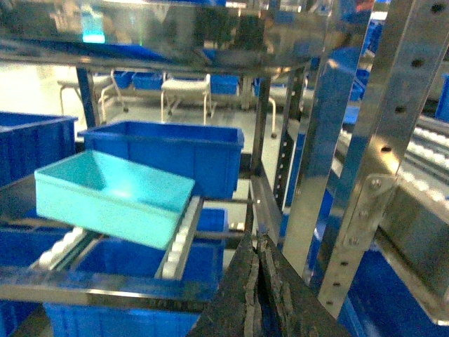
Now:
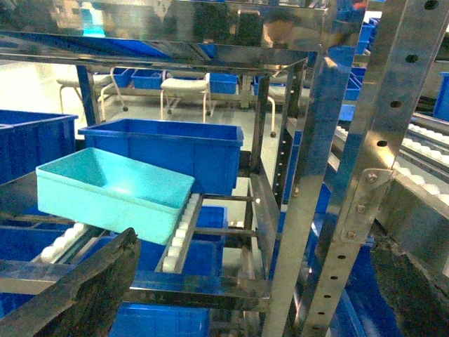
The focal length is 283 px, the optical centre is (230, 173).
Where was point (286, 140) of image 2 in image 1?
[287, 142]
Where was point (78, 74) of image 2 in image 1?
[78, 76]
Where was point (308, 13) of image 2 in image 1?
[310, 17]
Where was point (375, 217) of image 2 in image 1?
[379, 224]
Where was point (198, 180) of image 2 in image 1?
[199, 183]
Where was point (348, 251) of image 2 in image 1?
[350, 258]
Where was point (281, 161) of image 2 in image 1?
[282, 163]
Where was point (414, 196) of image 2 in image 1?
[419, 203]
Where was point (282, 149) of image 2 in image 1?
[283, 151]
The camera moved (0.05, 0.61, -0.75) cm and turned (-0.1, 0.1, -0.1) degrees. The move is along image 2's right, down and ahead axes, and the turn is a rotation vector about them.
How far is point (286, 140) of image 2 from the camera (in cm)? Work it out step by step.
In image 1: (287, 142)
Lens distortion: small
Without the rotation = (287, 142) rotated by (0.1, -0.1, 0.1) degrees = (287, 142)
Shift in y = 142 - 140 = 2 px, too small to triangulate
Depth ~ 88.6 cm
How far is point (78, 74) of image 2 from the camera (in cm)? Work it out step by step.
In image 1: (78, 76)
Lens distortion: small
Without the rotation = (78, 76) rotated by (0.1, -0.1, 0.1) degrees = (77, 75)
Shift in x = 77 - 78 = -1 px, too small to triangulate
Depth ~ 104.5 cm
